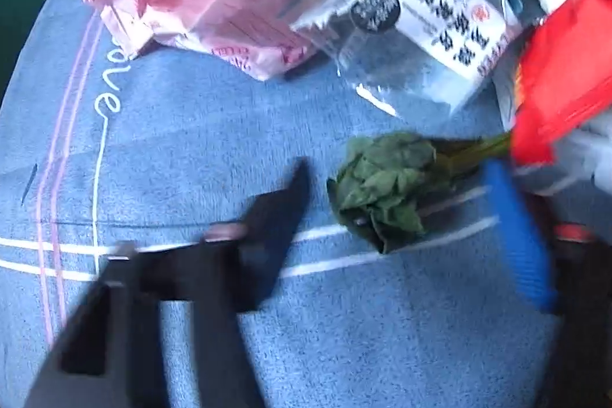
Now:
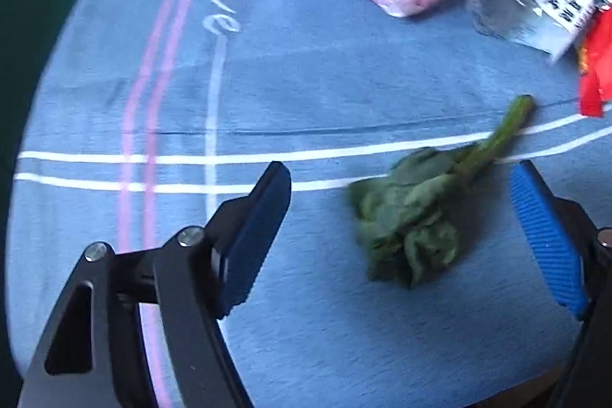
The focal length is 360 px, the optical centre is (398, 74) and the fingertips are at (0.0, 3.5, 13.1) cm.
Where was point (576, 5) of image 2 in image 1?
[479, 38]
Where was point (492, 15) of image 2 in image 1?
[369, 65]
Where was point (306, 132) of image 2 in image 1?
[166, 226]
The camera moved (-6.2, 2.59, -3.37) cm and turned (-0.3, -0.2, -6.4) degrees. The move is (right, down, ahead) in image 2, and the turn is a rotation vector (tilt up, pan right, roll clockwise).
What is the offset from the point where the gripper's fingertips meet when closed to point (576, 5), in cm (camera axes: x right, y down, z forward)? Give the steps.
In image 1: (479, 38)
Lens distortion: too large to triangulate
Depth ≈ 17.4 cm
Right of the camera ≈ 9.6 cm
Down from the camera ≈ -3.7 cm
From the fingertips = (right, down, depth) − fingertips = (9.6, -3.7, 17.4) − (0.0, 3.5, 13.1) = (9.6, -7.2, 4.3) cm
Between the fingers? no
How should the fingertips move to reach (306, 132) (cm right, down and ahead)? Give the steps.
In image 1: (166, 226)
Lens distortion: too large to triangulate
Depth ≈ 15.1 cm
Right of the camera ≈ -4.0 cm
Down from the camera ≈ 2.5 cm
From the fingertips = (right, down, depth) − fingertips = (-4.0, 2.5, 15.1) − (0.0, 3.5, 13.1) = (-4.0, -1.0, 2.0) cm
Between the fingers? no
